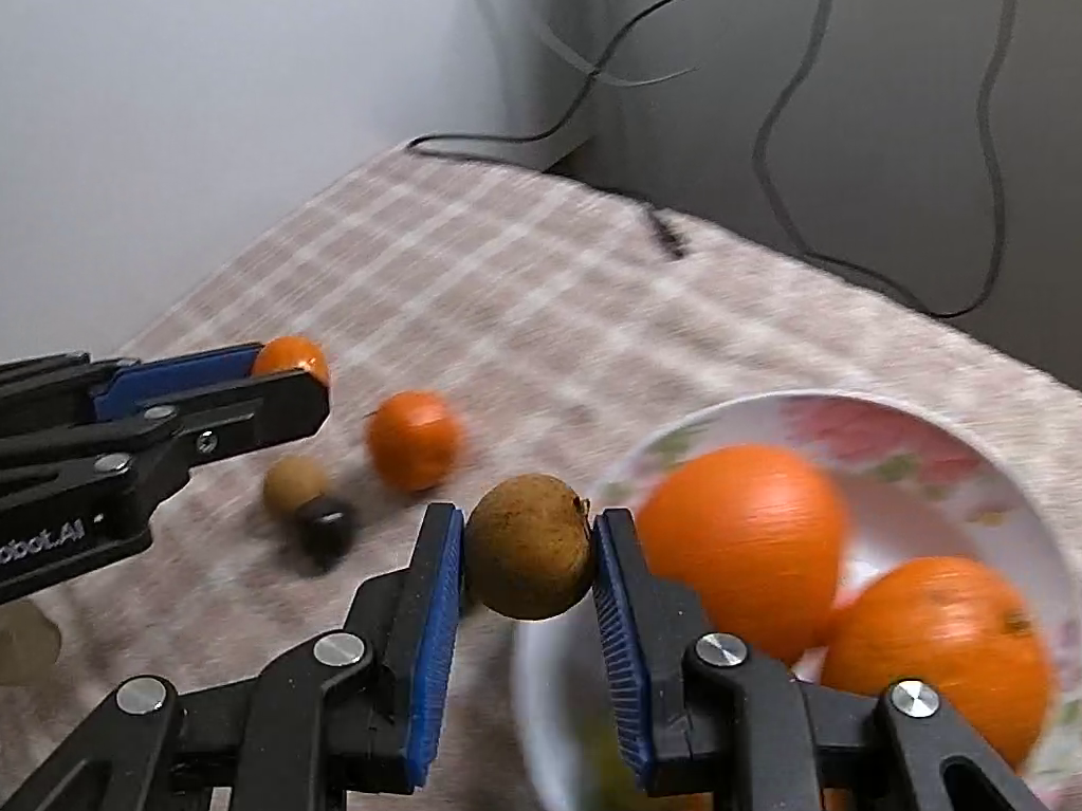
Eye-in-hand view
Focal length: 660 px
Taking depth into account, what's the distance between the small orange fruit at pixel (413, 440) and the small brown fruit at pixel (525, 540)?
That's roughly 133 mm.

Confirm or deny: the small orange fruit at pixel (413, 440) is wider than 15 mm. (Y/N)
Y

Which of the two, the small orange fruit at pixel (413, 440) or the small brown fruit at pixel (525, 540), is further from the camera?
The small orange fruit is deeper.

